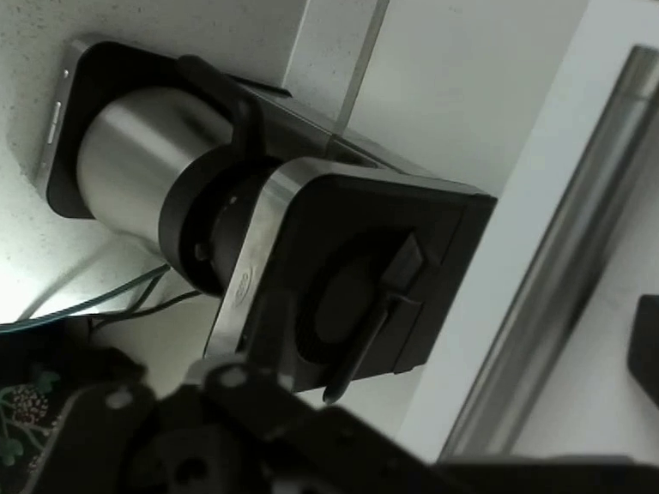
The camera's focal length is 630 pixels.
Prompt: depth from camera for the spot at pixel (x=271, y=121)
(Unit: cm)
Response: About 56.8 centimeters from the camera.

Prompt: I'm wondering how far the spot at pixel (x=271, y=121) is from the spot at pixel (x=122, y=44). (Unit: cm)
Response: approx 15.0 centimeters

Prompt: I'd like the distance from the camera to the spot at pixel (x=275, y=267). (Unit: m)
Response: Maybe 0.393 meters.

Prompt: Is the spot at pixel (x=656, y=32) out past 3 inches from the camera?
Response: yes

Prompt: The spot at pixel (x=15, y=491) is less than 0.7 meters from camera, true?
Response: no

